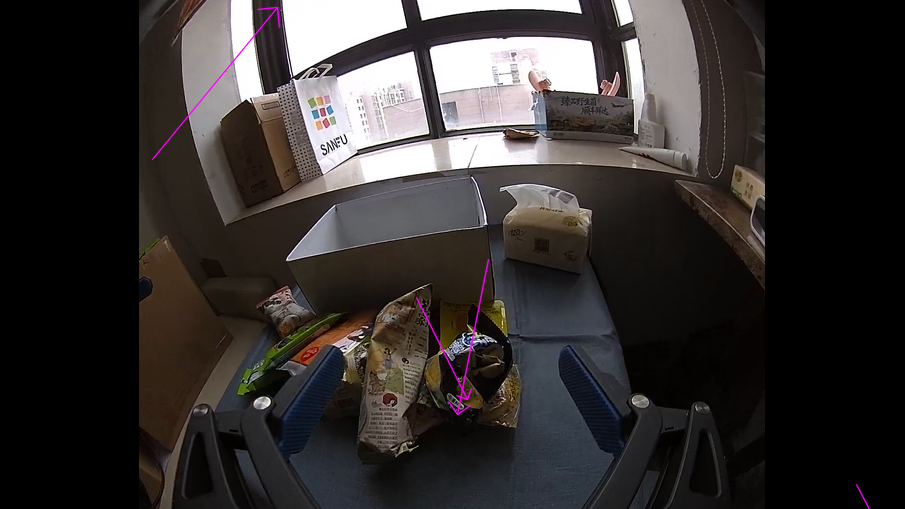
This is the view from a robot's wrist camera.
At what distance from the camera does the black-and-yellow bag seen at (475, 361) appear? 0.200 m
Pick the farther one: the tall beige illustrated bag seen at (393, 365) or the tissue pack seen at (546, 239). the tissue pack
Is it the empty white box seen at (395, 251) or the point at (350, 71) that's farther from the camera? the point at (350, 71)
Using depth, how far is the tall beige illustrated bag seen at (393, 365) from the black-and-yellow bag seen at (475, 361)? 0.074 m
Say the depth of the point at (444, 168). 0.522 m
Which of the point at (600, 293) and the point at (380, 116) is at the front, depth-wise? the point at (600, 293)
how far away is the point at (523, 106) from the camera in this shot 0.889 m
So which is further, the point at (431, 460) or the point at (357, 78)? the point at (357, 78)
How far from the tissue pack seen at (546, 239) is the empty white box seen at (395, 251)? 0.222 m
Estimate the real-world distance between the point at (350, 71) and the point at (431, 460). 1.282 m
